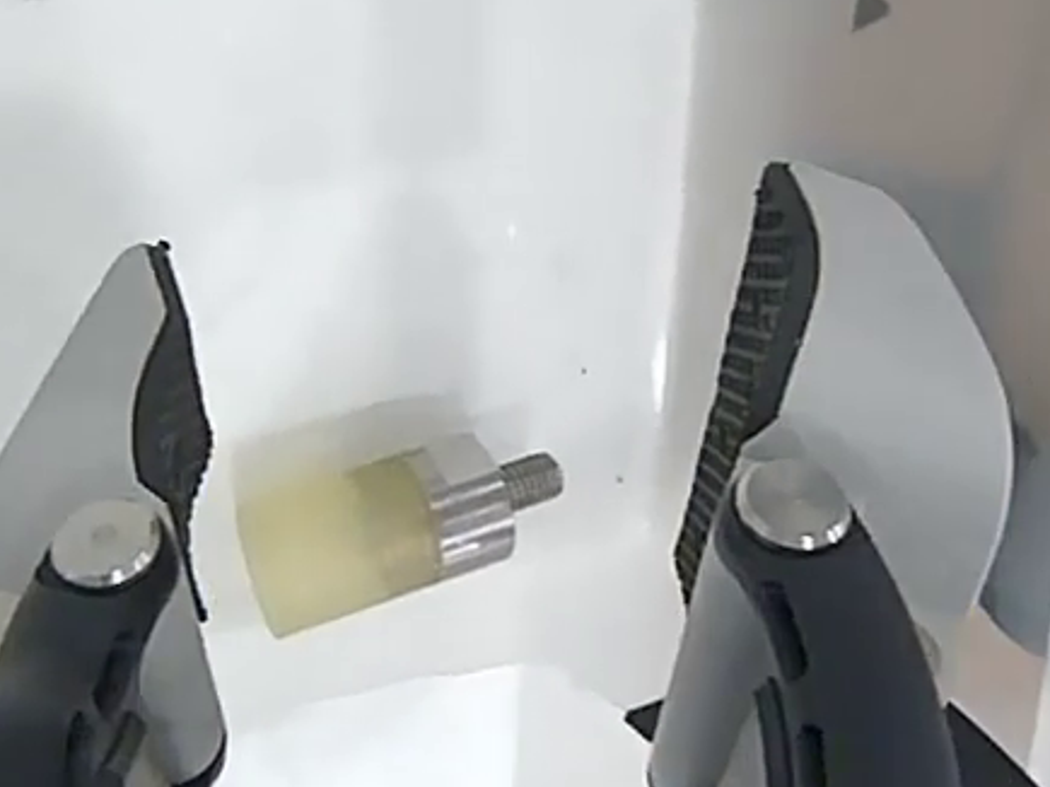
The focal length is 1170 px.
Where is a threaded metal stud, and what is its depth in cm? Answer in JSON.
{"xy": [375, 529], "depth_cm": 20.7}
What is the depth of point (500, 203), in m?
0.22
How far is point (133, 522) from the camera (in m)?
0.09
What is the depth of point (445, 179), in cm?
21.6
